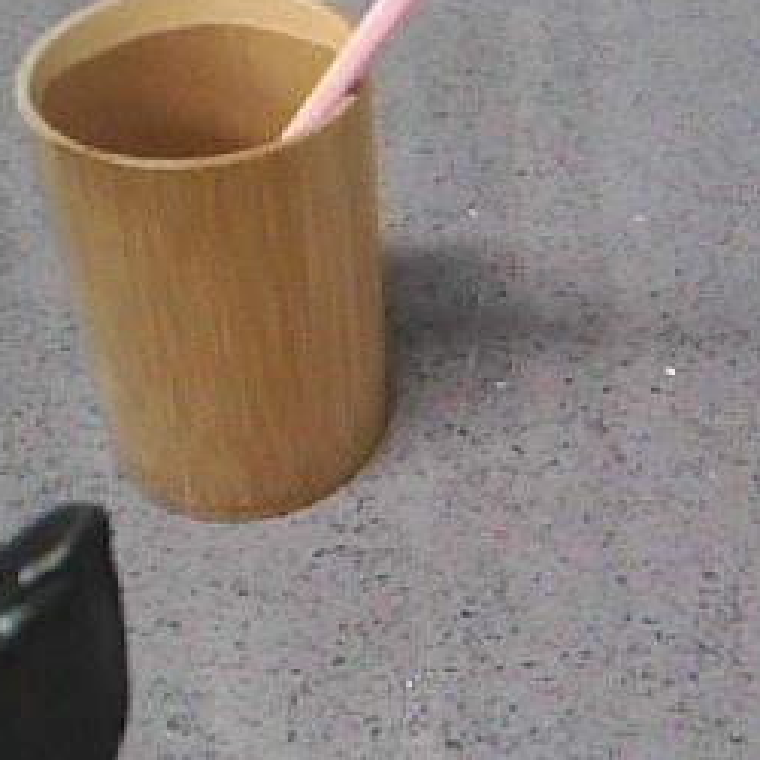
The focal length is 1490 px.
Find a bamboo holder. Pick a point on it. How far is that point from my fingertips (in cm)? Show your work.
Where the fingertips would meet: at (631, 607), depth ≈ 11.7 cm
Bamboo holder: at (216, 240), depth ≈ 34.6 cm
Forward = object depth - fingertip depth = 34.6 - 11.7 = 22.9 cm
Right of the fingertips ≈ -9.0 cm
Down from the fingertips ≈ -2.2 cm
Total distance = sqrt(forward^2 + right^2 + down^2) = sqrt(22.9^2 + (-9.0)^2 + (-2.2)^2) = 24.7 cm
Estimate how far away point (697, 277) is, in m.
0.505
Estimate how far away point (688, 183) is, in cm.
54.3
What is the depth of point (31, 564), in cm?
9.9
